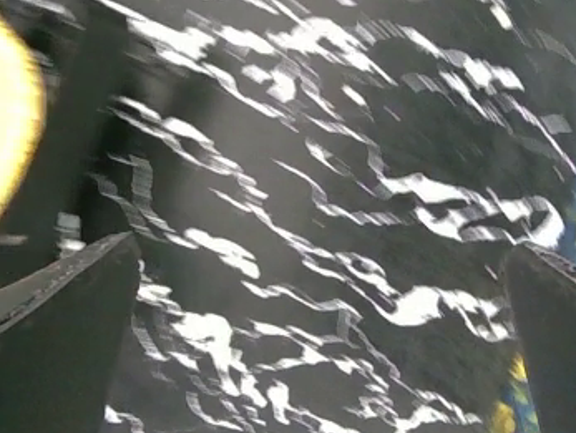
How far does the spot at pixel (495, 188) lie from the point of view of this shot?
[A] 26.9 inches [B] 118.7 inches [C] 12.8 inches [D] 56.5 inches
C
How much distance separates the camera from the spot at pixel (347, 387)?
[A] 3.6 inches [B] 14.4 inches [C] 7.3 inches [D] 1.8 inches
B
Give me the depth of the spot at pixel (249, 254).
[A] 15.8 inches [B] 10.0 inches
A
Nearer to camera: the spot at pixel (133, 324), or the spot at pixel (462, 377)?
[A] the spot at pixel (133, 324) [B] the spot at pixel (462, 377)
B
